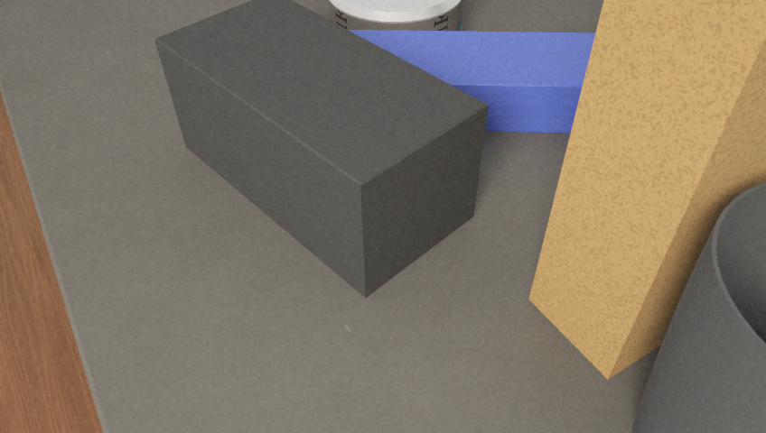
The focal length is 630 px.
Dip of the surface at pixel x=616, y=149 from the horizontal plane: 90°
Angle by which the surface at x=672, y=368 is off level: 87°
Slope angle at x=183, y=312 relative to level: 0°
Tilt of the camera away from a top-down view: 45°
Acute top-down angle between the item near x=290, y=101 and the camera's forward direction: 43°
